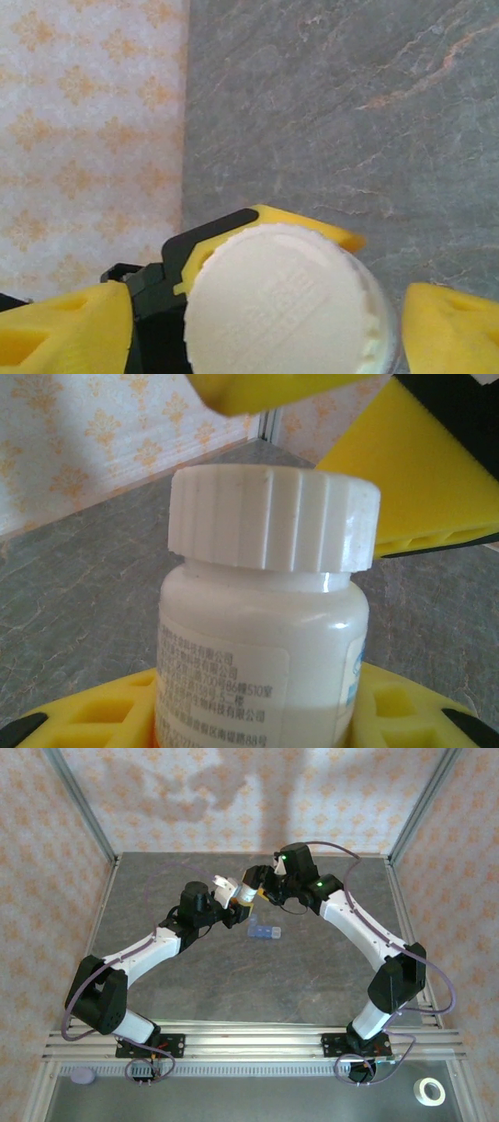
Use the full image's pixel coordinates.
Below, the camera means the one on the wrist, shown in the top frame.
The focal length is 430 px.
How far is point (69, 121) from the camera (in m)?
0.641
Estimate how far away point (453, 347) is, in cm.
7.0
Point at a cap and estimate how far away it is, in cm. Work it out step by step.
Position in the image: (283, 323)
Opposite edges: (184, 316), (395, 316)
Size in the image = 395 - 184 = 211 px
Physical size: about 4.9 cm
Depth = focal length * physical size / size in the image = 430 * 4.9 / 211 = 10.0 cm
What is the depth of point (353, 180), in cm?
41.6
